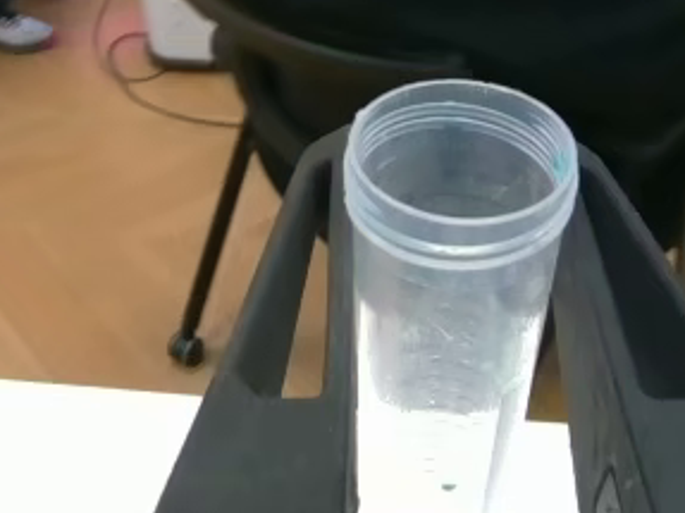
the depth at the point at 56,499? I'd estimate 15.5 inches.
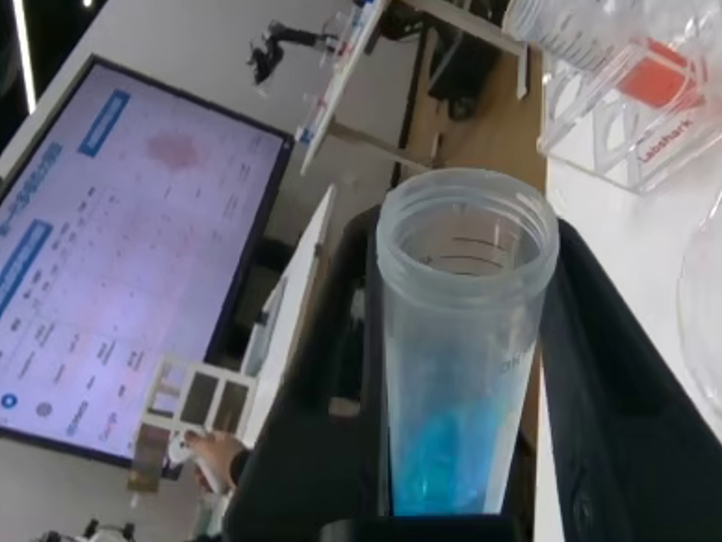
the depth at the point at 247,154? I'd estimate 130.3 inches.
